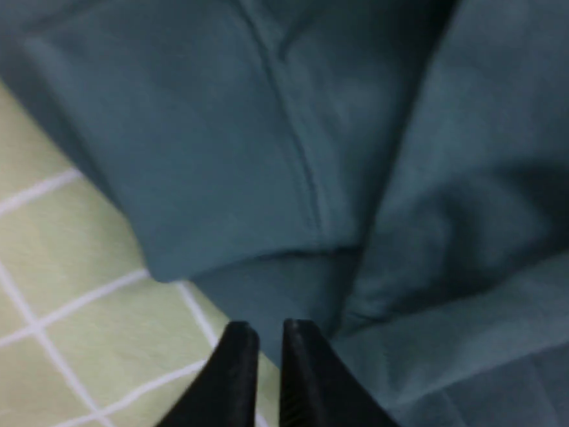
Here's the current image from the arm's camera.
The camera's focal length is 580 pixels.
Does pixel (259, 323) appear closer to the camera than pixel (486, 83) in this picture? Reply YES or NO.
NO

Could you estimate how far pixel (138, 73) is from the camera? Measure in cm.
I'd estimate 16.6 cm.

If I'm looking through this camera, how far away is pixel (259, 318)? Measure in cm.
It's 18.9 cm away.

